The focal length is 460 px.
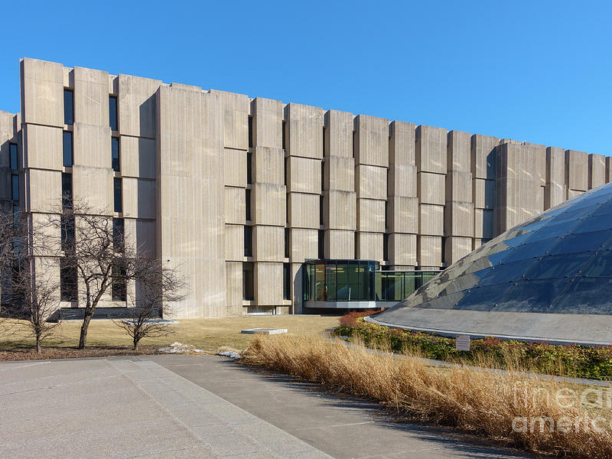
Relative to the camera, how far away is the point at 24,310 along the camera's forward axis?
1795cm

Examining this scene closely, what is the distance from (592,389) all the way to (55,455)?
9.46 metres

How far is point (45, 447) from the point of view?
231 inches

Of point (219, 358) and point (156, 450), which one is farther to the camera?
point (219, 358)

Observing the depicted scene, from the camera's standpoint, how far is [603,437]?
208 inches

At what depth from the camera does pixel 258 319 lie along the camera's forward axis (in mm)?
37019

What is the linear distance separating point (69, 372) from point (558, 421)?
1111cm

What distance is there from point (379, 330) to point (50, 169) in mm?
31052

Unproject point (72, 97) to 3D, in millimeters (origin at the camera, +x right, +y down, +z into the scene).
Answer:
(-19424, -10970, 38505)

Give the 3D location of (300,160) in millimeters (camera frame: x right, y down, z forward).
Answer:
(-563, -6837, 45628)

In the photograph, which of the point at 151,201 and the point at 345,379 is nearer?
the point at 345,379

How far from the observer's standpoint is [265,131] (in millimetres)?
44364

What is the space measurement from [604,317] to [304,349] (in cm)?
915

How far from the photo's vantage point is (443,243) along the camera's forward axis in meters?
53.9

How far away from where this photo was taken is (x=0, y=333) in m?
23.3

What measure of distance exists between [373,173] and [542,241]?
102 ft

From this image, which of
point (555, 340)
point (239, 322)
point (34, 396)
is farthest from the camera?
point (239, 322)

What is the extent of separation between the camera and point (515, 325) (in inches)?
575

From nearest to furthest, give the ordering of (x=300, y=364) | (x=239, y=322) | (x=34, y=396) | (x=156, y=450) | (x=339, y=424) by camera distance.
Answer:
(x=156, y=450), (x=339, y=424), (x=34, y=396), (x=300, y=364), (x=239, y=322)

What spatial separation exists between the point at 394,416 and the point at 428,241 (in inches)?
1802

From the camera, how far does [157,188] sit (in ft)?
131

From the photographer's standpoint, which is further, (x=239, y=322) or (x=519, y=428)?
(x=239, y=322)

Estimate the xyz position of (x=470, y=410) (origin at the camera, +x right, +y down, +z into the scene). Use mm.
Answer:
(2356, 2597, 6621)
